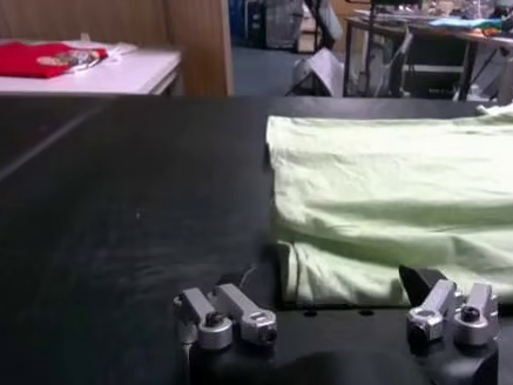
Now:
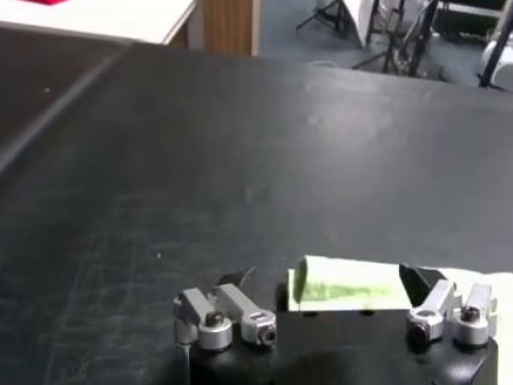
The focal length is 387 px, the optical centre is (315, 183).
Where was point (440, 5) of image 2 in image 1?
[406, 67]
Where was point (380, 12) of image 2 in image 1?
[352, 80]
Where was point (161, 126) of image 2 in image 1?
[141, 144]
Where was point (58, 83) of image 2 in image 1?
[52, 125]
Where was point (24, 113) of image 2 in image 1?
[22, 145]
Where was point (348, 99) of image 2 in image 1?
[306, 116]
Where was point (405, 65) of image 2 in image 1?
hidden
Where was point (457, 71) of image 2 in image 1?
hidden
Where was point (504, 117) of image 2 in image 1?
[446, 117]
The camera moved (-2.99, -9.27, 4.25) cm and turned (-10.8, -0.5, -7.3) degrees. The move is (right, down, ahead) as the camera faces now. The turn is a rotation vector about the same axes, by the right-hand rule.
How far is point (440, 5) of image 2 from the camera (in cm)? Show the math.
Same point in image 1: (406, 67)
Lens distortion: small
With the camera's turn undone = (406, 67) rotated by (10.8, 0.5, 7.3) degrees = (437, -4)
Parallax in y = -4 - 5 = -9 px, too small to triangulate
Estimated depth: about 353.5 cm
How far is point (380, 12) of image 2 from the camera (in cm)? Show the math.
Same point in image 1: (352, 80)
Lens distortion: small
With the camera's turn undone = (352, 80) rotated by (10.8, 0.5, 7.3) degrees = (377, 3)
Parallax in y = 3 - 12 = -9 px, too small to triangulate
Estimated depth: about 325.5 cm
